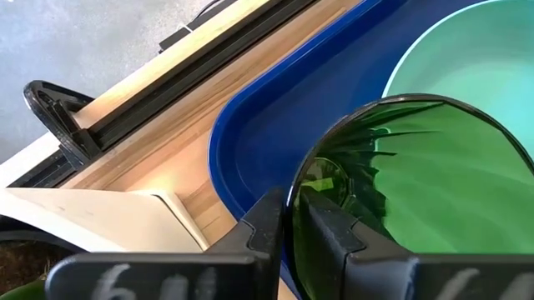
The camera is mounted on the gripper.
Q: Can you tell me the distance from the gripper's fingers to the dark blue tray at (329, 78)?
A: about 17.2 cm
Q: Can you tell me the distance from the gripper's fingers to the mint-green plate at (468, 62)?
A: about 24.2 cm
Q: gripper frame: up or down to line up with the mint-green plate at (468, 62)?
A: up
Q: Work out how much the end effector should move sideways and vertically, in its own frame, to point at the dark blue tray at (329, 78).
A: right by 4.5 cm, then up by 3.4 cm
